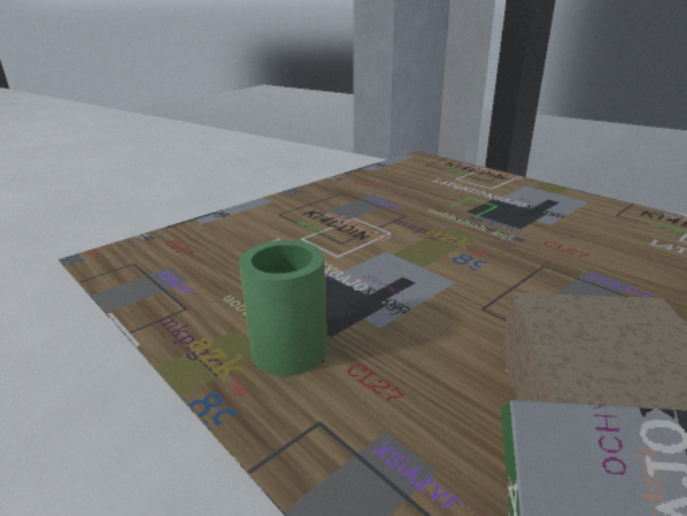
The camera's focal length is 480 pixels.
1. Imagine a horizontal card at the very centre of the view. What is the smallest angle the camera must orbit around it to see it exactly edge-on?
28 deg
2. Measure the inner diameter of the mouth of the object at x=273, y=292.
2.3cm
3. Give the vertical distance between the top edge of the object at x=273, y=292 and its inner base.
4.0cm
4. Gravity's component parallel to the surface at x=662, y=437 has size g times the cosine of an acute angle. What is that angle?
57 deg
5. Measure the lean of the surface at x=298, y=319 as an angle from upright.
0 deg
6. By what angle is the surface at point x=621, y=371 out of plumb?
90 deg
